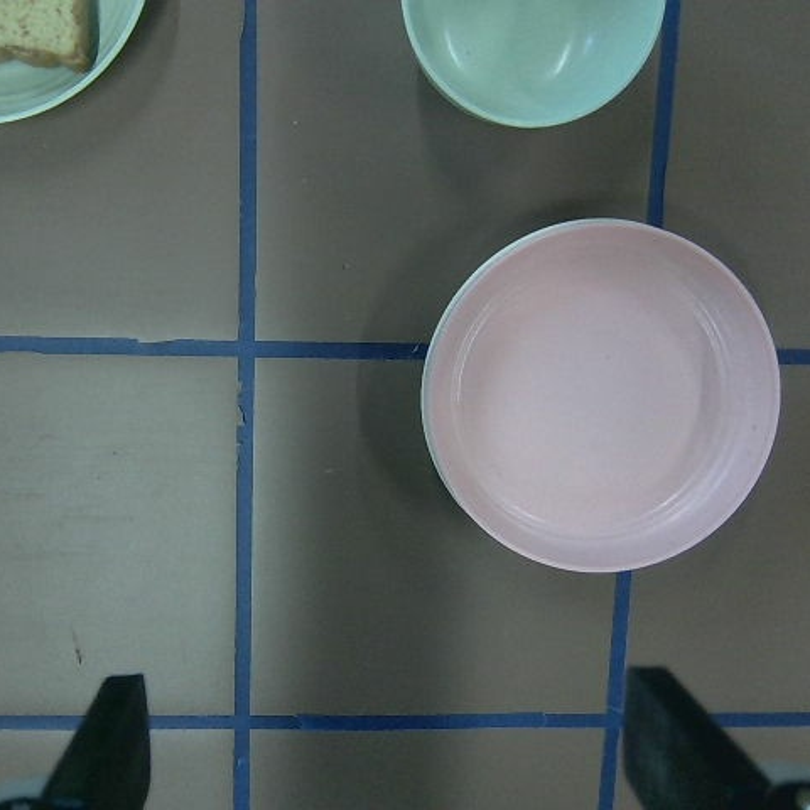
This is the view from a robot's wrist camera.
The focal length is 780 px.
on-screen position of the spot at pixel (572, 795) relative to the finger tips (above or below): Below.
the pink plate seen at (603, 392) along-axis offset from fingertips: 0.32 metres.
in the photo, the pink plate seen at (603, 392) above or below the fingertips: Above.
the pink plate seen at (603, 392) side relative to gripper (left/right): Right.
